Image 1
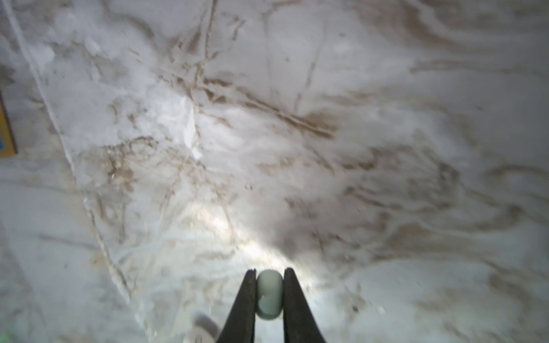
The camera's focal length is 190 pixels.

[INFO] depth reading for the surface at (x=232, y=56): 4.2 in.
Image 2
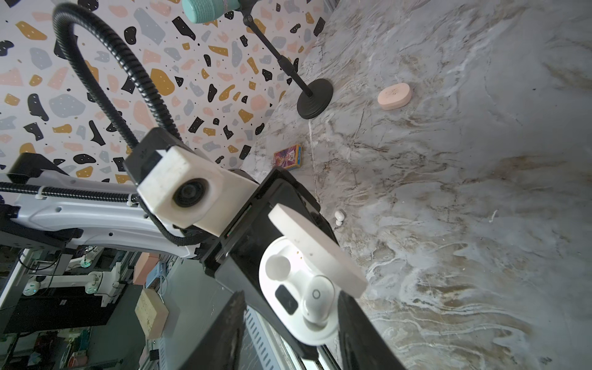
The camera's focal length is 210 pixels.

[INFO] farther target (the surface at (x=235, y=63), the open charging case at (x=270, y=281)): The surface at (x=235, y=63).
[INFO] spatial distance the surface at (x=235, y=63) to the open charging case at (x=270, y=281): 27.3 in.
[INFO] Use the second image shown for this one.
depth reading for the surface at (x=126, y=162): 4.6 in.
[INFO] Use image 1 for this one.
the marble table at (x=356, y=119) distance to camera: 4.0 in.
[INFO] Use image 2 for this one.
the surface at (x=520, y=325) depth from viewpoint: 9.1 in.
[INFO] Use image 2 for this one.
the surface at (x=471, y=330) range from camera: 10.0 in.
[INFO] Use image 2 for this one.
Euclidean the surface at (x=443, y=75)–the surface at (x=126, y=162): 19.4 in.
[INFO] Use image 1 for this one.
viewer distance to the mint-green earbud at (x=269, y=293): 3.1 in.
